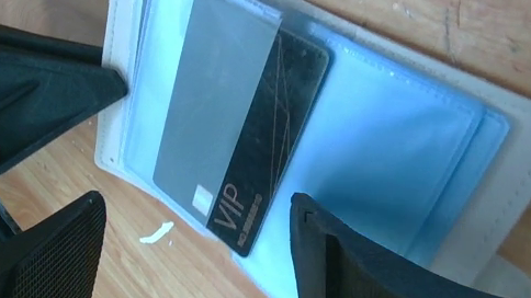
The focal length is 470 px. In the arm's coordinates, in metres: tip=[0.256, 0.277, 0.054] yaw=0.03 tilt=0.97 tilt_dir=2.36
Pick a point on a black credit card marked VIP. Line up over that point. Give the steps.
Black credit card marked VIP: pixel (244, 139)
Where the gripper would land: (251, 185)
Error right in the image ≈ -0.004 m
Error up in the image ≈ 0.016 m
Image right, in the arm's axes = (cos(yaw), sin(yaw)) = (cos(0.03), sin(0.03)) = (1.000, 0.030)
Image up, in the arm's axes = (-sin(yaw), cos(yaw)) = (-0.030, 1.000)
Move = error right × image right + error up × image up = -0.004 × (1.000, 0.030) + 0.016 × (-0.030, 1.000) = (-0.004, 0.016) m
Target = tip + move = (0.256, 0.277) + (-0.004, 0.016) = (0.252, 0.293) m
Distance to move = √((-0.004)² + 0.016²) = 0.016 m
Already lined up (within 0.02 m)? 0.016 < 0.02, so yes
